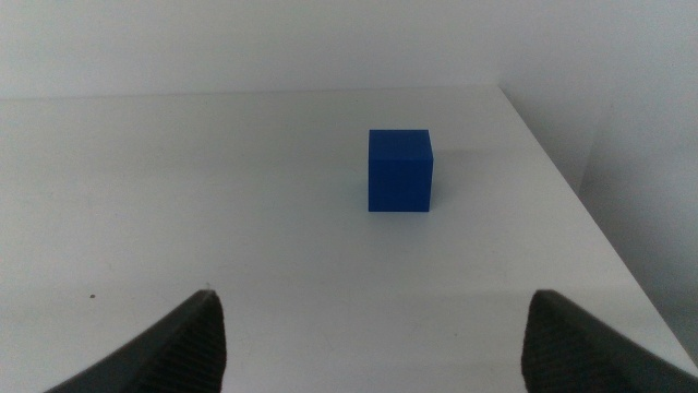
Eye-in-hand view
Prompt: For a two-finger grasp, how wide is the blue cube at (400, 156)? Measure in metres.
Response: Looks like 0.047 metres.

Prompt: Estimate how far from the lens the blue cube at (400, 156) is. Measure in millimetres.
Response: About 368 millimetres.

